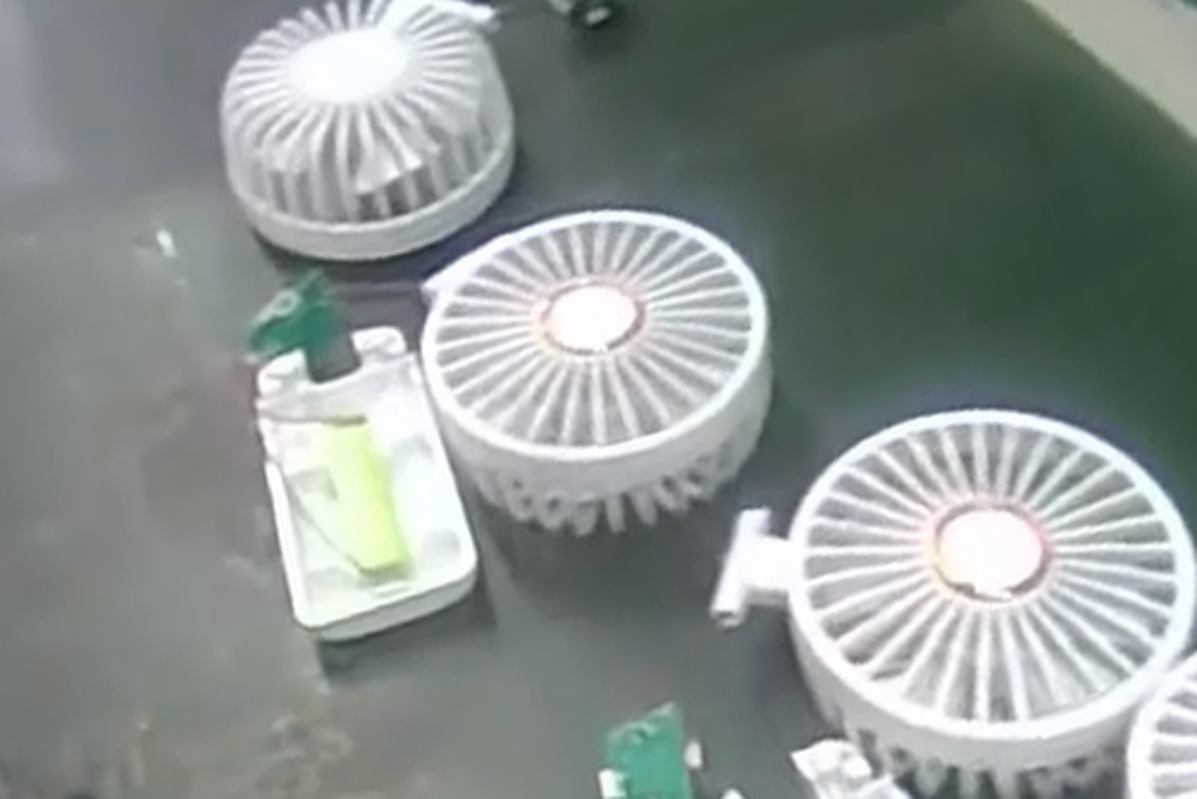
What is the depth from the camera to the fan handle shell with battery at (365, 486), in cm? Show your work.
Edge pixels: (293, 350), (381, 634)
True size across the view ~ 7.8 cm
Size in pixels = sqrt((381 - 293)**2 + (634 - 350)**2) = 297 px
Focal length ~ 1820 px
Depth = focal length * true size / size in pixels = 1820 * 7.8 / 297 = 47.8 cm
